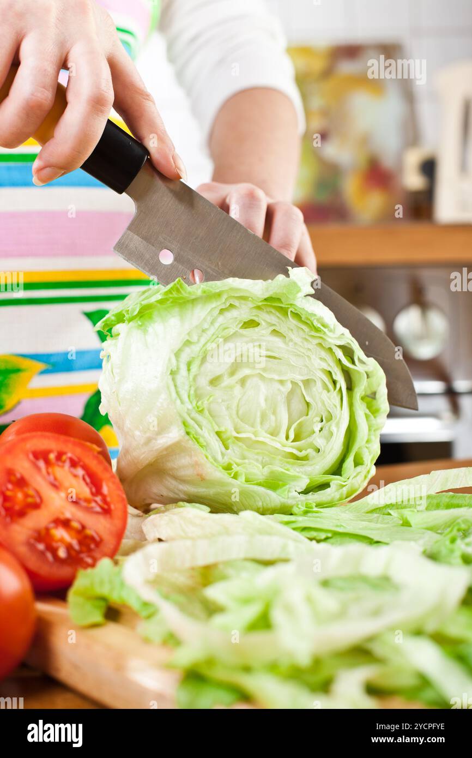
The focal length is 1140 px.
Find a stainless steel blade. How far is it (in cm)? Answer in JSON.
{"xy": [233, 258], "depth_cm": 54.5}
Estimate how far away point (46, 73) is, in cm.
47.7
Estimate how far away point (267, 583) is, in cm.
38.9
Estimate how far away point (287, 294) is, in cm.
51.4
